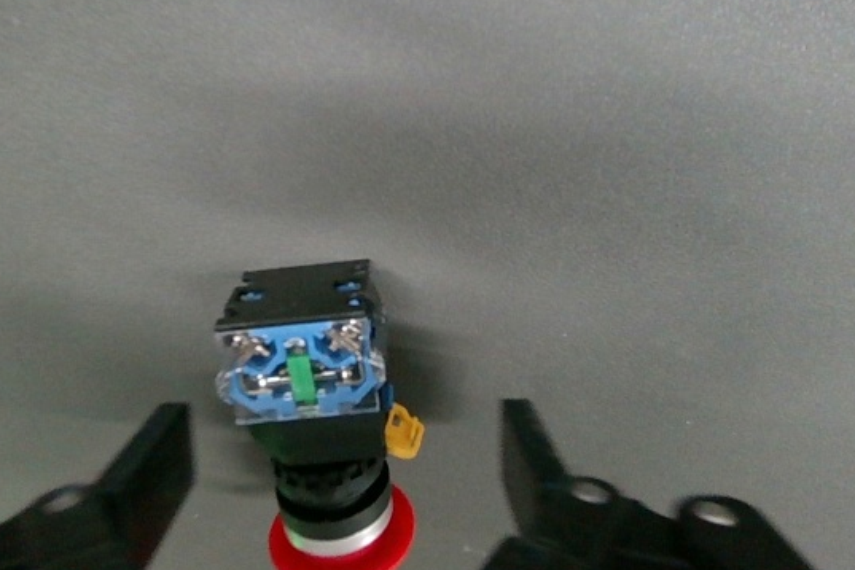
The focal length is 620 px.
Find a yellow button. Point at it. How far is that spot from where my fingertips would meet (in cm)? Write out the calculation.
Where the fingertips would meet: at (348, 448), depth ≈ 16.4 cm
Yellow button: at (405, 432), depth ≈ 14.5 cm
Ahead = object depth − fingertip depth = 14.5 − 16.4 = -1.9 cm
Right of the fingertips ≈ 1.5 cm
Down from the fingertips ≈ -1.1 cm
Total distance = √(ahead² + right² + down²) = √((-1.9)² + 1.5² + (-1.1)²) = 2.7 cm
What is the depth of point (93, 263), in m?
0.15
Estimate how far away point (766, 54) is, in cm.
13.3
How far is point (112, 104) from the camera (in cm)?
13.6
